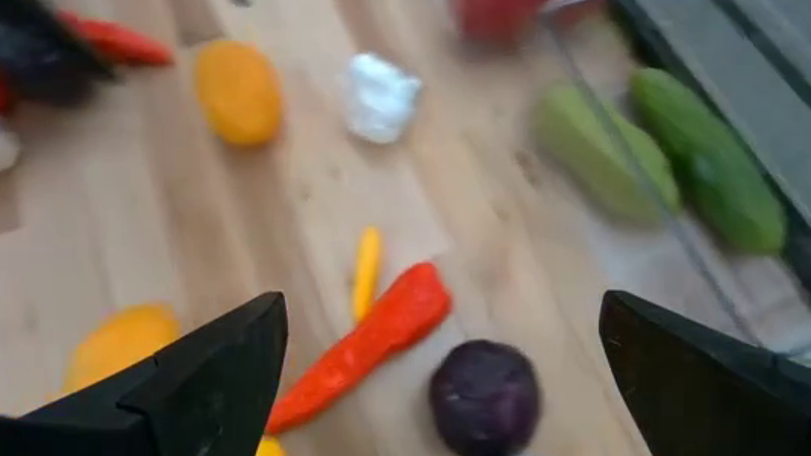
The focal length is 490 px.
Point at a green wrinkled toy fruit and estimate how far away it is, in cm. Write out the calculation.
Location: (728, 191)
Edges: (646, 68), (769, 253)
Apparent size = sqrt((769 - 646)**2 + (253 - 68)**2) = 222 px
Physical size ~ 16.2 cm
Distance from the camera = focal length * physical size / apparent size = 490 * 16.2 / 222 = 35.8 cm
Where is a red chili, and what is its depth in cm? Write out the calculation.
Location: (408, 312)
Edges: (294, 425), (439, 280)
Apparent size = sqrt((439 - 294)**2 + (425 - 280)**2) = 205 px
Physical size ~ 11.8 cm
Distance from the camera = focal length * physical size / apparent size = 490 * 11.8 / 205 = 28.2 cm
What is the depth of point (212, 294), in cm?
31.7
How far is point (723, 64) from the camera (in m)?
0.398
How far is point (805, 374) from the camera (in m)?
0.068
